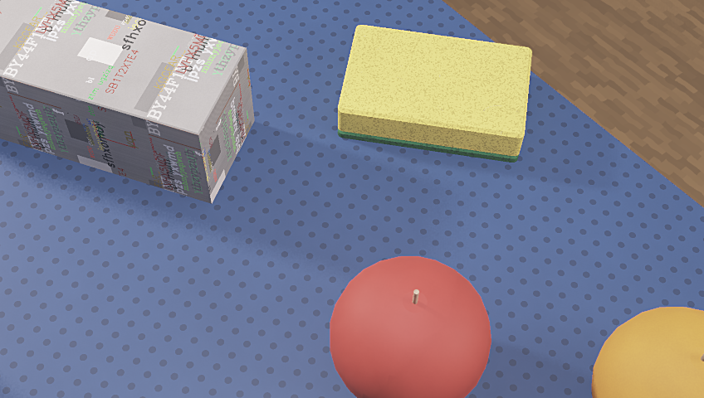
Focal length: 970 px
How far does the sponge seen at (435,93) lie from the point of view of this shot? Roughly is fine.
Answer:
That's 598mm.
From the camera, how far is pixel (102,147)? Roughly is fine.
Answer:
It's roughly 573mm from the lens.
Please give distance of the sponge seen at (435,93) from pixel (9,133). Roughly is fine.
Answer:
~264mm
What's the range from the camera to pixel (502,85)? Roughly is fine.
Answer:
Approximately 602mm.
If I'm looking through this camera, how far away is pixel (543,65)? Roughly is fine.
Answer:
Maybe 1765mm.
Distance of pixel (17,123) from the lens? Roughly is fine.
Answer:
585mm or so.
